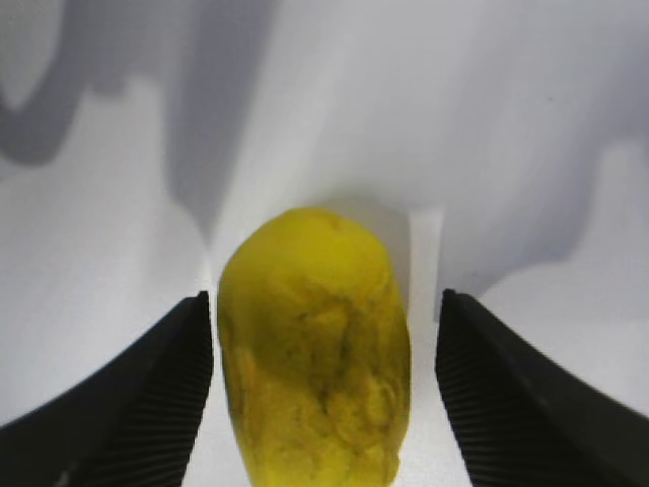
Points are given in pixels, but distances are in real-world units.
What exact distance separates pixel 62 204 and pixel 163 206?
1.23 inches

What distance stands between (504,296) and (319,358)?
0.190 feet

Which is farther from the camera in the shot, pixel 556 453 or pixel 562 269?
pixel 562 269

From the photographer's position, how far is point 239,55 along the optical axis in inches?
5.17

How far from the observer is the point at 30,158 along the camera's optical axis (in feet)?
0.479

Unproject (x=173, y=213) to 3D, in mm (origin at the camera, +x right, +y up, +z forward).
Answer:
(-44, 3, 143)

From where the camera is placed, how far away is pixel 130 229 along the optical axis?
0.146 m

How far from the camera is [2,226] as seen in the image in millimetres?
152

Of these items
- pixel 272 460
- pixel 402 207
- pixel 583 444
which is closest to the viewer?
pixel 583 444

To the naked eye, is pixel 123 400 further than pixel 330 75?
No

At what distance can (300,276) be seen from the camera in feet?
0.352

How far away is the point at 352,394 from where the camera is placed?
108mm

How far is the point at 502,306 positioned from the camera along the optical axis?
0.445ft

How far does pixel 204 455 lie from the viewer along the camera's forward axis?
158 millimetres

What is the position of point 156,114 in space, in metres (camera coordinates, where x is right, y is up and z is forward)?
(-0.047, 0.031, 0.138)

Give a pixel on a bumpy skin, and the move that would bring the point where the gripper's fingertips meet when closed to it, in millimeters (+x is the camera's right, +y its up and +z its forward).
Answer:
(315, 350), offset (-1, -1, -15)

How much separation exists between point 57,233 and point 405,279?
10.4cm

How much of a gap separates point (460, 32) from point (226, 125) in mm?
65
